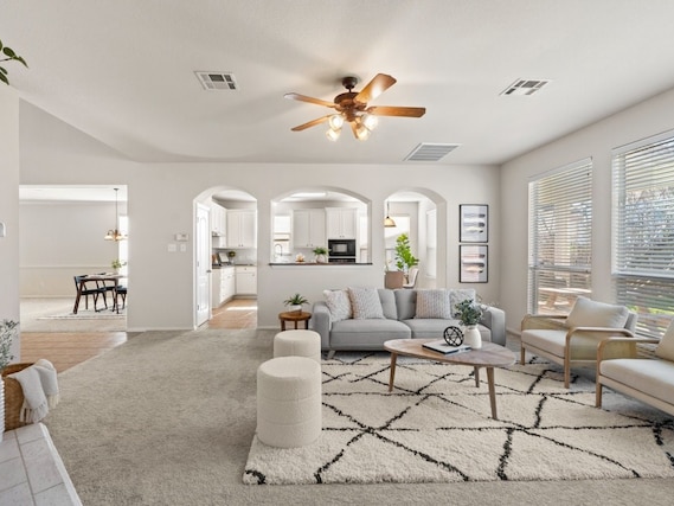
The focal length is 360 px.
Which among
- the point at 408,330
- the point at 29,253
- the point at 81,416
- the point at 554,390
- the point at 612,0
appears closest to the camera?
the point at 612,0

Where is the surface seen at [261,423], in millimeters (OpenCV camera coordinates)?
(-498, 1116, 2353)

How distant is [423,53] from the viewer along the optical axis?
8.75ft

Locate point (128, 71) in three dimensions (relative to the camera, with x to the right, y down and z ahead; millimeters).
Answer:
(-1659, -1442, 2816)

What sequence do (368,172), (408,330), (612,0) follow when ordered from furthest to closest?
(368,172), (408,330), (612,0)

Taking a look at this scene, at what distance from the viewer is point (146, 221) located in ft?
18.3

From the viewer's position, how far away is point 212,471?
209cm

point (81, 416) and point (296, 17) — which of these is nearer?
point (296, 17)

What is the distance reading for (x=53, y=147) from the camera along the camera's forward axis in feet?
17.5

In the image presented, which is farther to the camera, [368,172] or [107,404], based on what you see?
[368,172]

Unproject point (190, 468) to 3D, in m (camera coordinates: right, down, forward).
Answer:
(-0.87, 1.27, 2.11)

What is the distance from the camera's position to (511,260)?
587cm

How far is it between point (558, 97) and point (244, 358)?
13.9 ft

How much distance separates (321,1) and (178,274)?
15.3ft

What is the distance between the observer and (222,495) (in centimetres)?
188

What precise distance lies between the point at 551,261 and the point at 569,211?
725mm

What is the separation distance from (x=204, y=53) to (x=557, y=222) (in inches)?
183

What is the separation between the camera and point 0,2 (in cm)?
203

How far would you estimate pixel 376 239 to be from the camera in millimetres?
5977

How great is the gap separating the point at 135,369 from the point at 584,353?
4519 millimetres

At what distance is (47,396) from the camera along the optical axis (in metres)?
2.63

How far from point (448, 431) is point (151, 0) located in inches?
131

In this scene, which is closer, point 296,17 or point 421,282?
point 296,17
